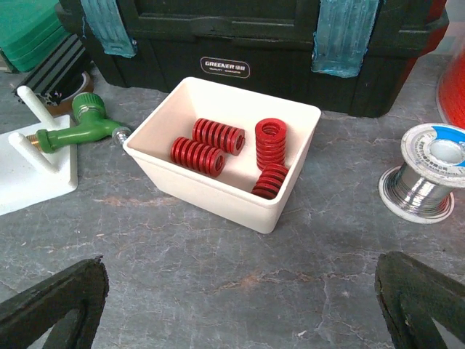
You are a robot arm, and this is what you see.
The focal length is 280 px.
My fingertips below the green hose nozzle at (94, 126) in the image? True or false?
true
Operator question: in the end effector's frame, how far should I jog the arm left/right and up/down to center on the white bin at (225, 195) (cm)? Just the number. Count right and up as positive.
(-0.7, -4.2)
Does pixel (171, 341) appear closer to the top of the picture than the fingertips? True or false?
false
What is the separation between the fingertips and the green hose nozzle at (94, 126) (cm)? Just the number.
30.1
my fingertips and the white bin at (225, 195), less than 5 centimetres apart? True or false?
false
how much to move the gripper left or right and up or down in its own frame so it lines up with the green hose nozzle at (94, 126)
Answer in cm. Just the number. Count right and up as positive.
(-16.7, -2.9)
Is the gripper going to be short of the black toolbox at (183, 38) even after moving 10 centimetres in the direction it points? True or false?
true
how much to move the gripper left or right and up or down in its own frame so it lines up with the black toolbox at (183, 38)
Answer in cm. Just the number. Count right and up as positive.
(-5.7, 6.6)
